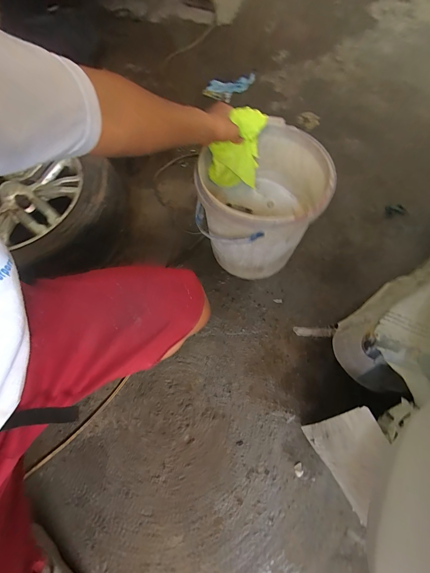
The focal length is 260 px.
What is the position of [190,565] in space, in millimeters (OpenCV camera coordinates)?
(-53, 601, 559)

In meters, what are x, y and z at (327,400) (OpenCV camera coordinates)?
(0.284, 0.289, 0.664)

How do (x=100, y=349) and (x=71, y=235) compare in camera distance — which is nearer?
(x=100, y=349)

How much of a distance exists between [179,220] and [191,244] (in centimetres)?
10.9

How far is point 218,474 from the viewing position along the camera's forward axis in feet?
2.036

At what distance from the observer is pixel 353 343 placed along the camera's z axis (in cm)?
56.7

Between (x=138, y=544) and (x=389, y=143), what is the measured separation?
1.501 metres

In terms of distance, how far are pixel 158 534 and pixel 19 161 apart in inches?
29.60

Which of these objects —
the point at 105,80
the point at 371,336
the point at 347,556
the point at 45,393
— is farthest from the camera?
the point at 347,556

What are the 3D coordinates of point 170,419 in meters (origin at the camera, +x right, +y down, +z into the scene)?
(-0.115, 0.340, 0.668)

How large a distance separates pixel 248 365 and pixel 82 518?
20.52 inches

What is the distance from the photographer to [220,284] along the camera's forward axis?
2.631 ft

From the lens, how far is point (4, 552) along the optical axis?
0.299m

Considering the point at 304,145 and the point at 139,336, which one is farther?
the point at 304,145

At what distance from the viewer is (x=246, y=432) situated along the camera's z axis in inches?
25.82

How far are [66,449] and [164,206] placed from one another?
0.768 metres

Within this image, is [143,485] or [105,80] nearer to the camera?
[105,80]

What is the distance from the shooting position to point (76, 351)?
1.290ft

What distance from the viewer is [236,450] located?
0.640 meters

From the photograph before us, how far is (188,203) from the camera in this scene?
92.0cm

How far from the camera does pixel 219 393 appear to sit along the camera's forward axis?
0.692 m

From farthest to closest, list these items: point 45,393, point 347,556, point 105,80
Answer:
point 347,556
point 45,393
point 105,80

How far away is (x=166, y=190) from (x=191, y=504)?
92.3 centimetres
